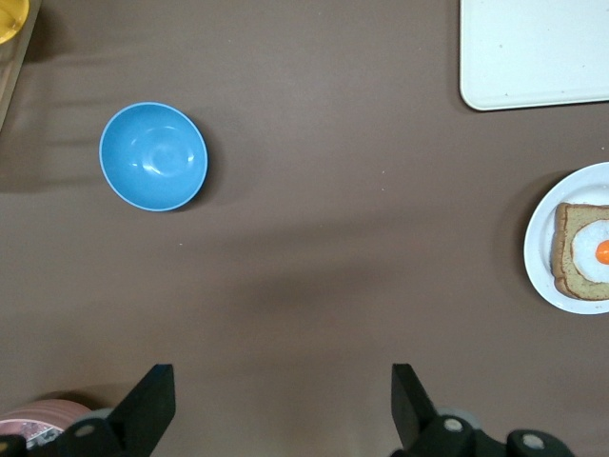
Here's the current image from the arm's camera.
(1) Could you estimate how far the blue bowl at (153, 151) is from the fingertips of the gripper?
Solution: 42.6 centimeters
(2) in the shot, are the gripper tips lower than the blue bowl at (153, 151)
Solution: yes
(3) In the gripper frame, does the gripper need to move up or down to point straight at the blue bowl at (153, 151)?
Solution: up
